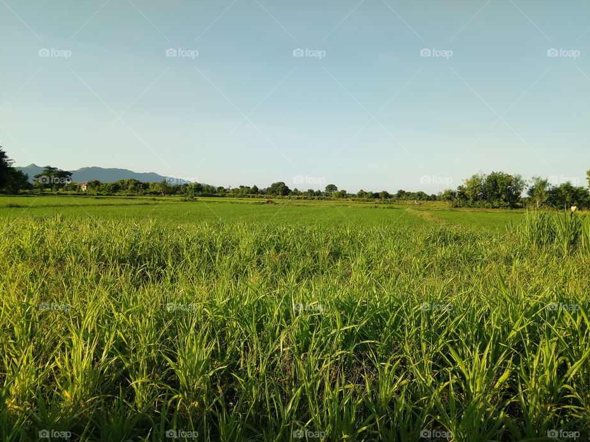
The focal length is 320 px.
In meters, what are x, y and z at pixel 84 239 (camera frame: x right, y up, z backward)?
(-4.63, -0.40, -7.00)

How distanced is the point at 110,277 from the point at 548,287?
5.89 meters

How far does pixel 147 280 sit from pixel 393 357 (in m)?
4.91

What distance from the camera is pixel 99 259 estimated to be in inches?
250

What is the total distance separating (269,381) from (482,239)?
9.80 metres

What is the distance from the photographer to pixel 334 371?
2624 mm

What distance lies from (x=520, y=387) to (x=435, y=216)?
32.5 m

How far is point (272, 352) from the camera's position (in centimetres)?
285

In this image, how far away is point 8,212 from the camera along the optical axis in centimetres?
2230

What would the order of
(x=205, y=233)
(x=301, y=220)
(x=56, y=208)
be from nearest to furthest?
(x=205, y=233), (x=301, y=220), (x=56, y=208)

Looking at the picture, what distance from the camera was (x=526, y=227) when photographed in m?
9.59

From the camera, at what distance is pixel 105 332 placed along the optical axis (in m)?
3.00

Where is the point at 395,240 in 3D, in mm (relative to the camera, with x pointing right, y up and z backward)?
(2789, -540, -8751)

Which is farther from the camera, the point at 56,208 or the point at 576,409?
the point at 56,208

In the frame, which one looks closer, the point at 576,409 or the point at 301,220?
the point at 576,409

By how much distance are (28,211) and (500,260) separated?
29.2 meters

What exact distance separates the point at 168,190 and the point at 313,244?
182 ft

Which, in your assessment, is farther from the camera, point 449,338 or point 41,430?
point 449,338

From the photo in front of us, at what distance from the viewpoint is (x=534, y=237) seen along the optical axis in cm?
927

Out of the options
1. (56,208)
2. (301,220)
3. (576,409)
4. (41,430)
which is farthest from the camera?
(56,208)

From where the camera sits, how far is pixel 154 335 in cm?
287

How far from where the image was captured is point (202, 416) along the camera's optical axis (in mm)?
2364

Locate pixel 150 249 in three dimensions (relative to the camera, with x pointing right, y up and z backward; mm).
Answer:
(-3179, -628, -7028)
